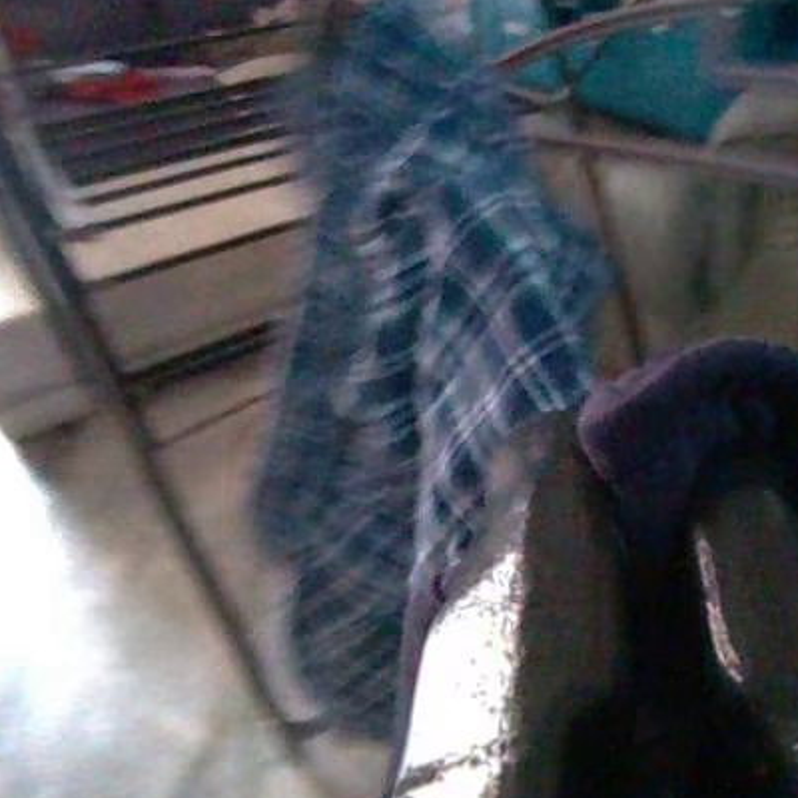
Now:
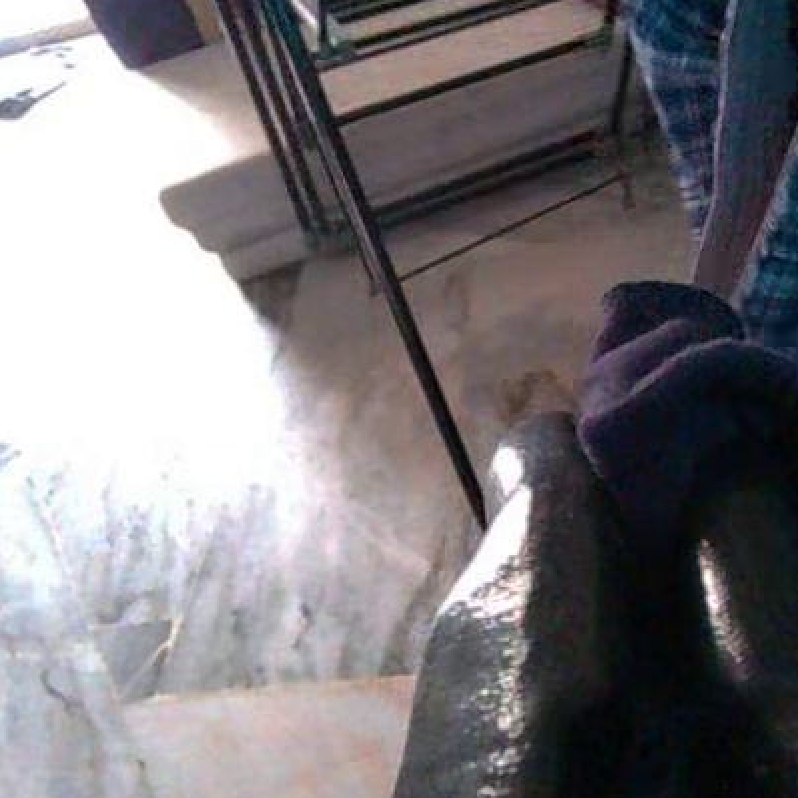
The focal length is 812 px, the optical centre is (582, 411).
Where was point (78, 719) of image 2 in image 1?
out of view
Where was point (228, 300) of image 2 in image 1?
[3, 460]
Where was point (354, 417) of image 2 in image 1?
[133, 579]
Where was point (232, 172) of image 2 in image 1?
[3, 330]
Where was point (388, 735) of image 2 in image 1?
out of view
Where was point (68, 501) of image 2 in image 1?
out of view
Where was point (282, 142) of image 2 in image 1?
[59, 300]
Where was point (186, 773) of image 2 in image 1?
out of view
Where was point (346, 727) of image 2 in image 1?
out of view
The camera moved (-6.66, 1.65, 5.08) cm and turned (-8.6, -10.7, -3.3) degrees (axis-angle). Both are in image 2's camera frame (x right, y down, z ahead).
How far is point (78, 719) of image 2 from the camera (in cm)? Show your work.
Same point in image 1: out of view, so can't triangulate
Depth by eye ≈ 76.8 cm
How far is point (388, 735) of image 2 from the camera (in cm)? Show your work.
Same point in image 1: out of view, so can't triangulate
Depth by eye ≈ 72.0 cm
